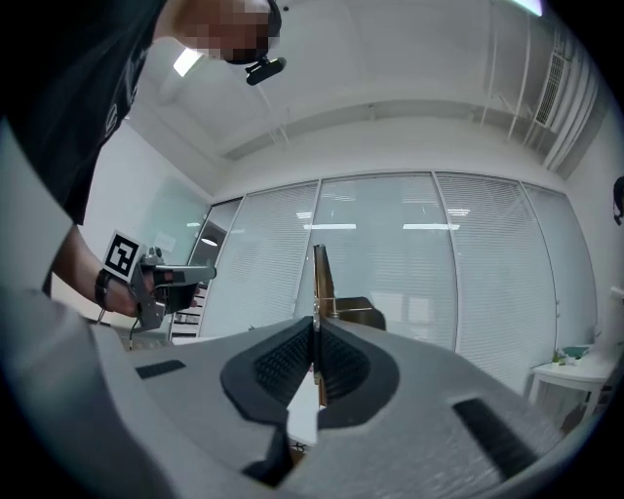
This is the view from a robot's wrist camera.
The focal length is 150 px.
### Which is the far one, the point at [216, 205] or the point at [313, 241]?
the point at [216, 205]

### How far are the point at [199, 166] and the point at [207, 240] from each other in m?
1.43 meters

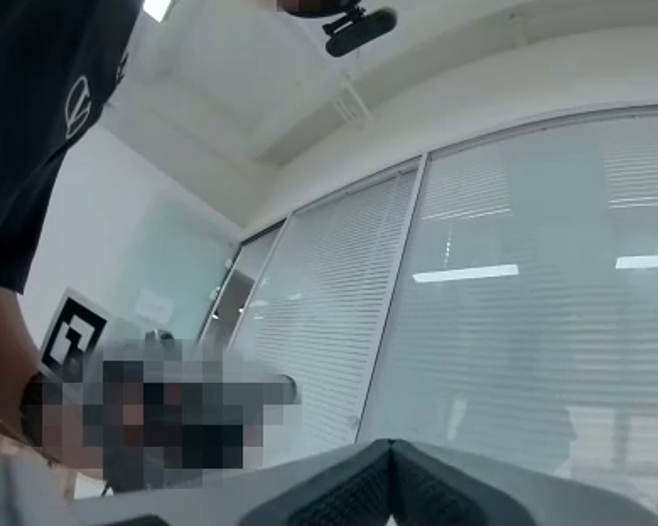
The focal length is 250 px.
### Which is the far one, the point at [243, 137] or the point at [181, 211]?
the point at [243, 137]

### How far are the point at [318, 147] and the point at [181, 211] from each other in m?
1.50 meters

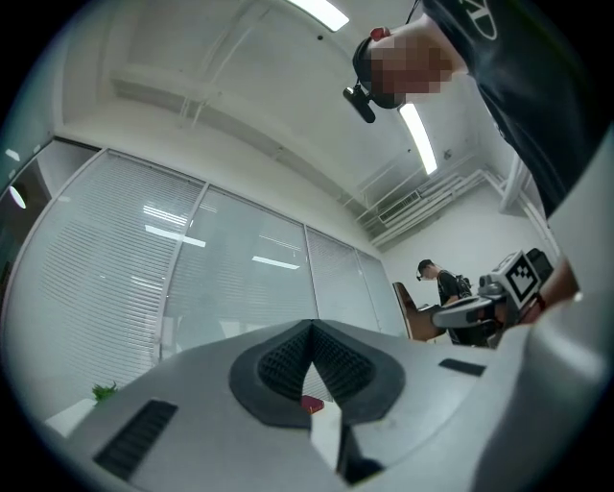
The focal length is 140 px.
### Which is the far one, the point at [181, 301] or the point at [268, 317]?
the point at [268, 317]

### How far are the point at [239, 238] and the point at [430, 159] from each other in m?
2.73 meters

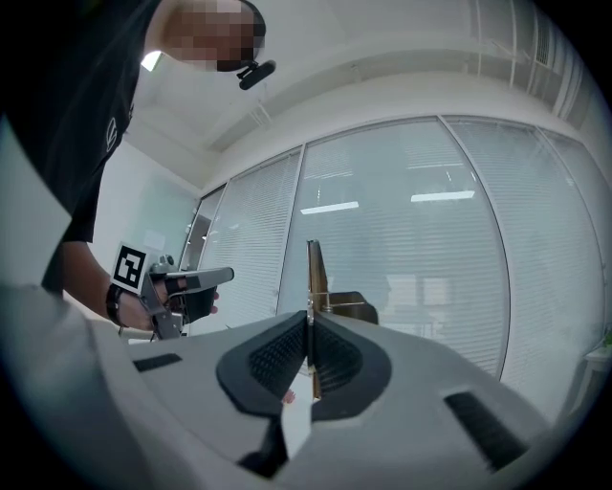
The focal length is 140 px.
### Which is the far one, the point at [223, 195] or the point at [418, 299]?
the point at [223, 195]

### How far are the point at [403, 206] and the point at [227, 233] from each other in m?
1.37 meters

